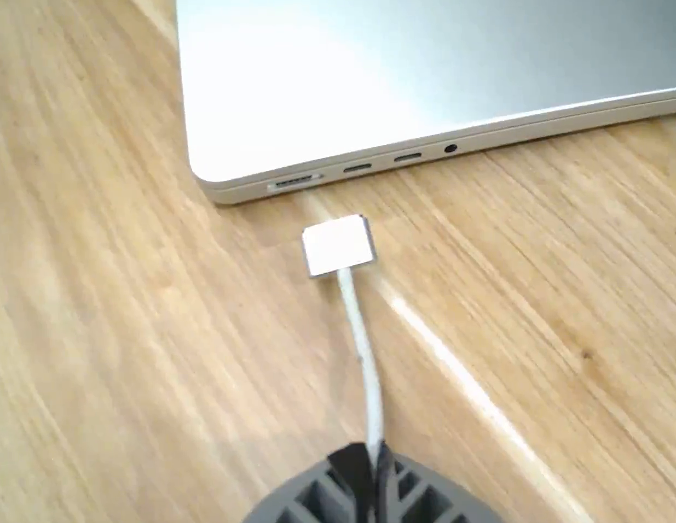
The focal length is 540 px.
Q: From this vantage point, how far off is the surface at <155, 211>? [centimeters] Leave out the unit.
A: 16.7
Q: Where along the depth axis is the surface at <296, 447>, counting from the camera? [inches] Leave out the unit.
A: 5.2
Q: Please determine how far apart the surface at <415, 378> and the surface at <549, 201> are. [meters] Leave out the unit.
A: 0.068
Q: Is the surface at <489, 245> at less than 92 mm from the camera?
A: No.
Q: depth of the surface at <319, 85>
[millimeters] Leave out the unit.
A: 161
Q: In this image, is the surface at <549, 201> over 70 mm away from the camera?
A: Yes.
